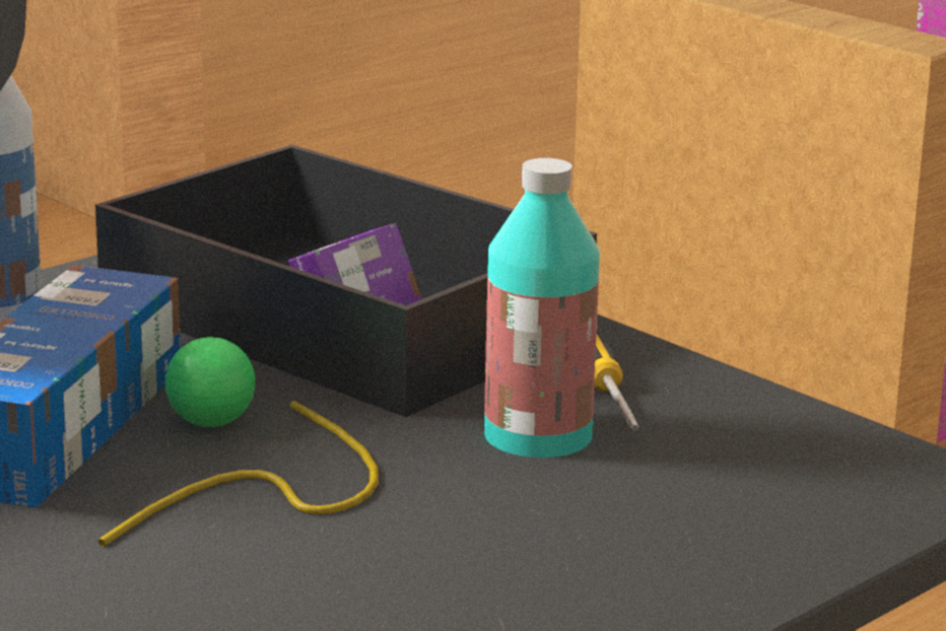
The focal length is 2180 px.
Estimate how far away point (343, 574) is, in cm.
121.5
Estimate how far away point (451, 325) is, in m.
1.425
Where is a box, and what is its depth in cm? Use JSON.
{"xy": [79, 372], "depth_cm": 131.7}
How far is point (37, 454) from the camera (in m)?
1.275
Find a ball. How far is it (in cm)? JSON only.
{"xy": [210, 382], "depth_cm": 136.0}
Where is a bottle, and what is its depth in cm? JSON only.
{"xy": [542, 320], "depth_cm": 132.6}
